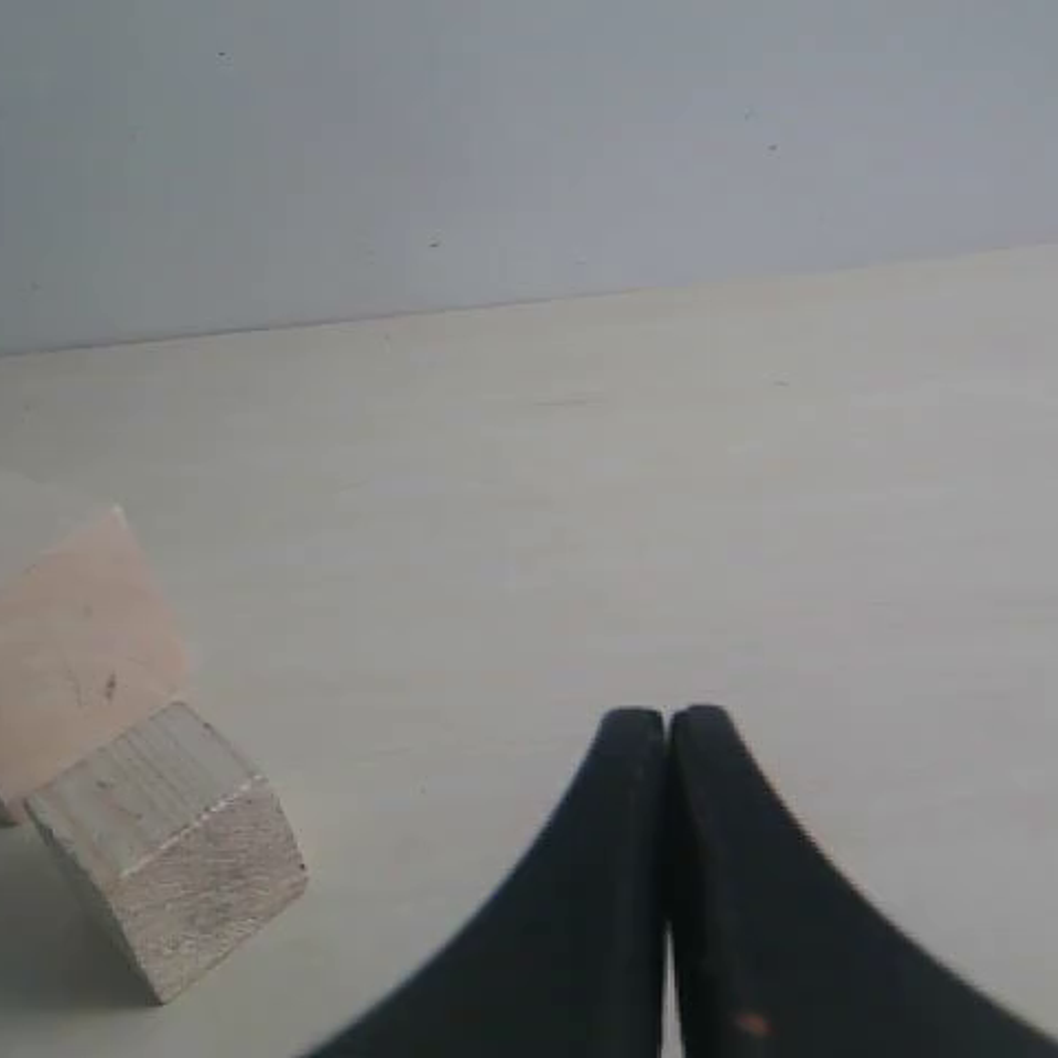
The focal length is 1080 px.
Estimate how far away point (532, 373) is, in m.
0.606
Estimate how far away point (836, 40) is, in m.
0.583
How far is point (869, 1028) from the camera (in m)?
0.063
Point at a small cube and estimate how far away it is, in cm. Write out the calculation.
Position in the image: (168, 836)
Edges: (107, 745), (243, 938)
Size in the image = √((243 − 107)² + (938 − 745)²) = 236 px
Real size ≈ 6.9 cm
Distance from the camera = focal length × real size ÷ size in the image = 1080 × 6.9 ÷ 236 = 31.6 cm
